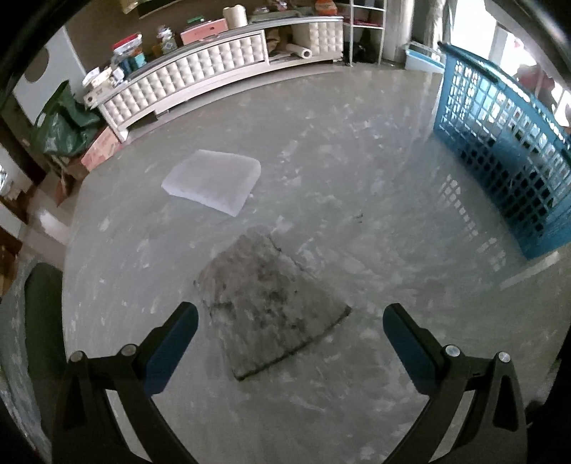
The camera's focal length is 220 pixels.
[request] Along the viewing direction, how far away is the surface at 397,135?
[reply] 21.6 centimetres
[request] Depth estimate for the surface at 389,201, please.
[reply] 17.8 centimetres
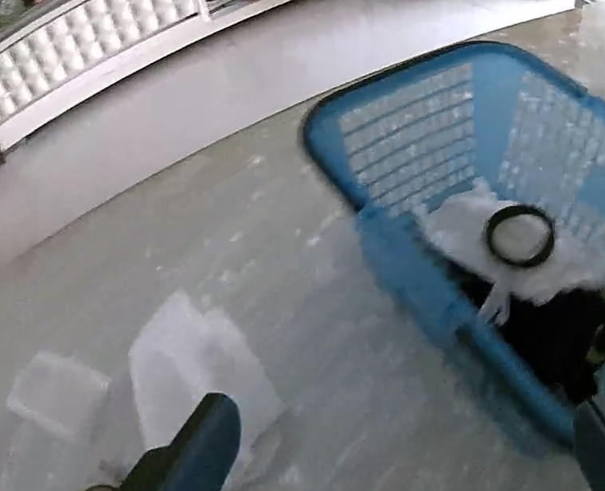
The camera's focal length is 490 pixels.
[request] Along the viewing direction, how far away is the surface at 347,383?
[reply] 32.0 centimetres
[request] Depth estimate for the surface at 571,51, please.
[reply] 50.0 centimetres
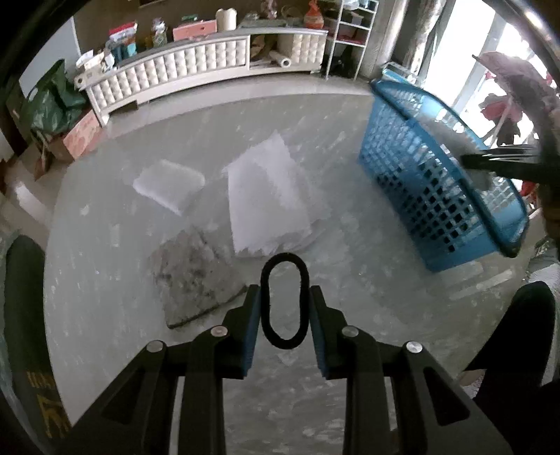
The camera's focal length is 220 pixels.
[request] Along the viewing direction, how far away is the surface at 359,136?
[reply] 33.5 centimetres
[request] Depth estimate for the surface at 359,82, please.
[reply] 137.4 centimetres
